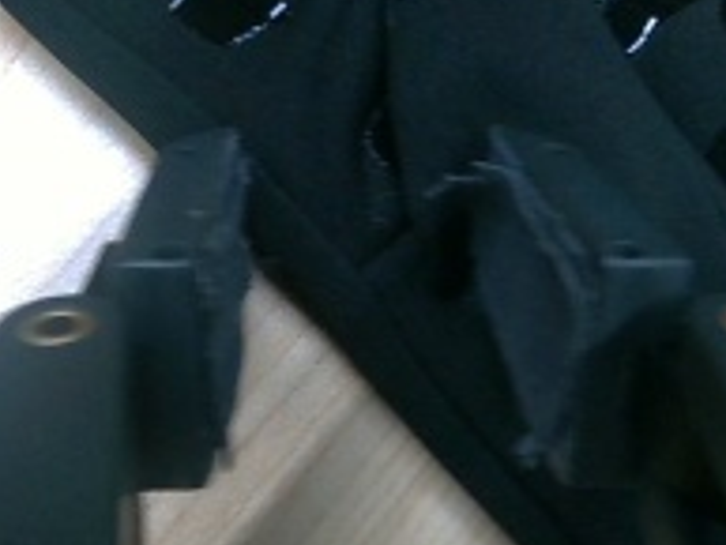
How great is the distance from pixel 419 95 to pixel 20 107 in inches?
2.26

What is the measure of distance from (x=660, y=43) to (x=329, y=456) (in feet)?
0.224

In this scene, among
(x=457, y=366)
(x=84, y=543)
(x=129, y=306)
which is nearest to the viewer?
(x=84, y=543)

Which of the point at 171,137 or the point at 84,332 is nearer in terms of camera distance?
the point at 84,332

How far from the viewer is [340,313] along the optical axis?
0.096 m

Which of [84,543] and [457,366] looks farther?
[457,366]

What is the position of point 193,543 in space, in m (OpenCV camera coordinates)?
(-0.020, 0.032, 0.099)

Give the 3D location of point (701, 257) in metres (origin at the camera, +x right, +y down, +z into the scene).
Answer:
(0.039, -0.002, 0.098)

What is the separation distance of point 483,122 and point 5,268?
0.214 ft

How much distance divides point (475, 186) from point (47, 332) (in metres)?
0.050

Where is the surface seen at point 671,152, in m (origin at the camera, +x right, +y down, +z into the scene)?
(0.037, -0.015, 0.101)

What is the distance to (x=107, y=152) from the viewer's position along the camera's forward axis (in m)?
0.110

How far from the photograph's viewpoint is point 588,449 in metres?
0.080

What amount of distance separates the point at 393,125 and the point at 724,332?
47 millimetres

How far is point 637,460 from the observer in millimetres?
80

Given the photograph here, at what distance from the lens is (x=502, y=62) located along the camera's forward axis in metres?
0.104

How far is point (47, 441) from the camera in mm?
58

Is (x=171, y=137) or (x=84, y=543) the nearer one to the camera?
(x=84, y=543)

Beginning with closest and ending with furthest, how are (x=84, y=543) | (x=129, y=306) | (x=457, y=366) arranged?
(x=84, y=543) < (x=129, y=306) < (x=457, y=366)

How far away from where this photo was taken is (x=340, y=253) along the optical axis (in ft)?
0.315

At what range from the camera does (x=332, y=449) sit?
10.4 centimetres

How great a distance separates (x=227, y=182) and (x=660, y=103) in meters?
0.056

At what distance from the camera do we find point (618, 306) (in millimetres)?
73
